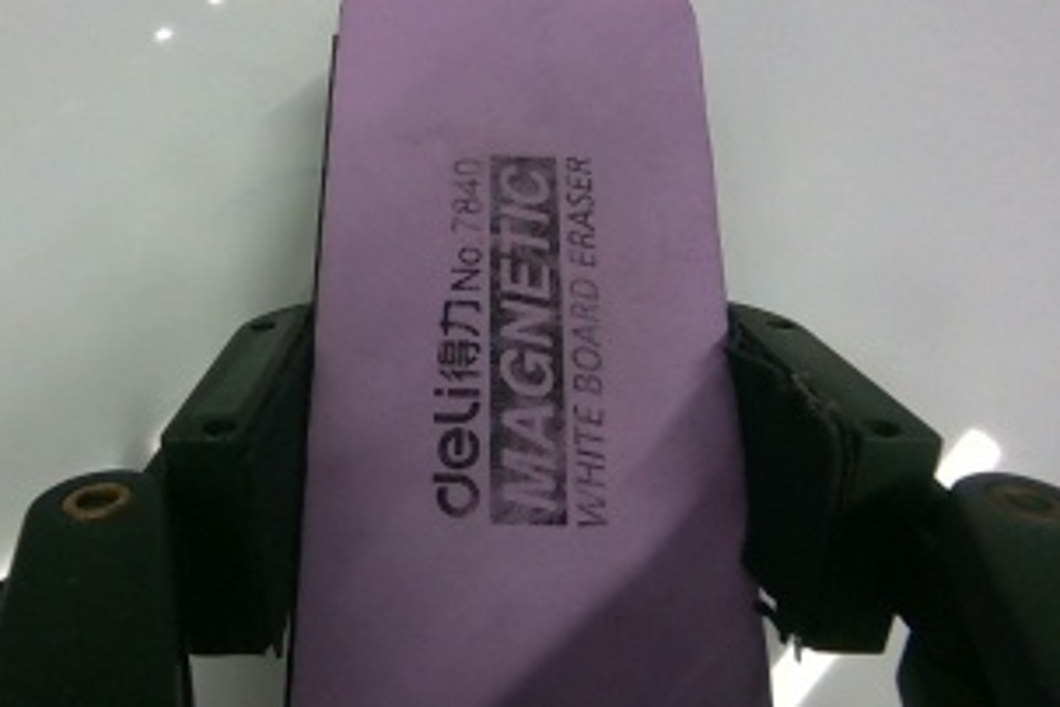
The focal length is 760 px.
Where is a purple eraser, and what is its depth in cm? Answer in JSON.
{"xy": [530, 624], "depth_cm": 7.4}
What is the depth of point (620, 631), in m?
0.074
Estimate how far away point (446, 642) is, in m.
0.074
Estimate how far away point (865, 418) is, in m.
0.066
